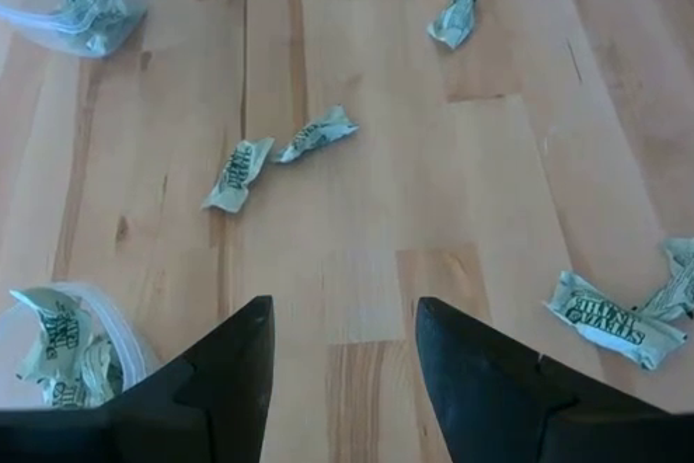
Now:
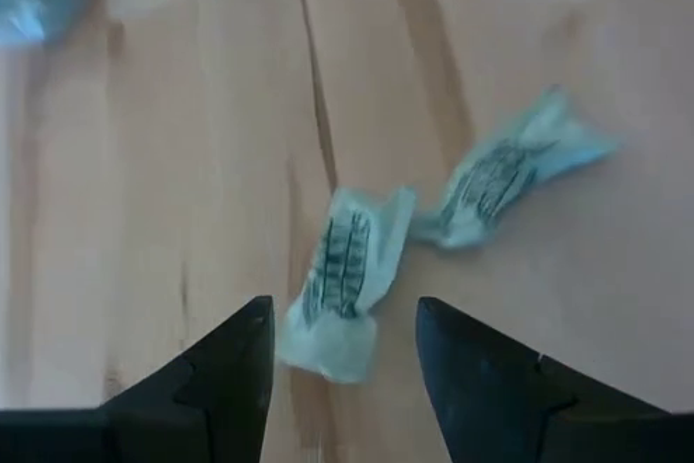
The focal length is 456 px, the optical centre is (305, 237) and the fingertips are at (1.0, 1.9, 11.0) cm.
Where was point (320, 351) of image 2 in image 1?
[222, 199]
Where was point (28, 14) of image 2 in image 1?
[98, 42]
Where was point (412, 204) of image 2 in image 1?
[272, 143]
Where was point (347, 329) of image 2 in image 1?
[236, 191]
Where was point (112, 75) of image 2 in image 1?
[140, 78]
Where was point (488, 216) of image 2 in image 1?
[297, 147]
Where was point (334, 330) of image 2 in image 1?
[230, 192]
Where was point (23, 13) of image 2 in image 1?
[96, 41]
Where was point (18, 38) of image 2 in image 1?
[89, 54]
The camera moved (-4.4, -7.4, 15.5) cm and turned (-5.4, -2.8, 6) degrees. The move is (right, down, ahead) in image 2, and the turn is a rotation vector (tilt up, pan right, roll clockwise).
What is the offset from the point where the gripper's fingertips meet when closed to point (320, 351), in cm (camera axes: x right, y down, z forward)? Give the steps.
Match in image 1: (222, 199)
Lens distortion: small
With the camera's turn undone = (222, 199) rotated by (5.4, 2.8, -6) degrees = (238, 164)
Parallax in y = 164 - 351 = -187 px
Pixels from centre = 164 - 237 = -73 px
Depth = (focal length * move down - pixels from centre * move ahead) / parallax = (456 * (-7.4) - (-73) * 15.5) / (-187) = (-3374.4 - (-1131.5)) / (-187) = -2242.9 / (-187) = 12.0 cm
Right of the camera = (x - centre x) * depth / focal length = (320 - 305) * 12.0 / 456 = 0.4 cm
Down from the camera = (y - centre y) * depth / focal length = (351 - 237) * 12.0 / 456 = 3.0 cm
From the fingertips = (right, down, depth) - fingertips = (0.4, 3.0, 12.0) - (1.0, 1.9, 11.0) = (-0.6, 1.1, 1.0) cm
Would closing now pinch that exact spot? maybe
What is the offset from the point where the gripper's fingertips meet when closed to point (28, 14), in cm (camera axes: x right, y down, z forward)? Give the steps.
Match in image 1: (98, 42)
Lens distortion: small
With the camera's turn undone = (98, 42) rotated by (5.4, 2.8, -6) degrees = (94, 17)
Parallax in x = 94 - 28 = 66 px
Pixels from centre = 94 - 305 = -211 px
Depth = (focal length * move right - pixels from centre * move ahead) / parallax = (456 * (-4.4) - (-211) * 15.5) / 66 = (-2006.4 - (-3270.5)) / 66 = 1264.1 / 66 = 19.2 cm
Right of the camera ≈ -11.9 cm
Down from the camera ≈ -9.5 cm
From the fingertips = (right, down, depth) - fingertips = (-11.9, -9.5, 19.2) - (1.0, 1.9, 11.0) = (-12.9, -11.4, 8.2) cm
Would closing now pinch that exact spot? no
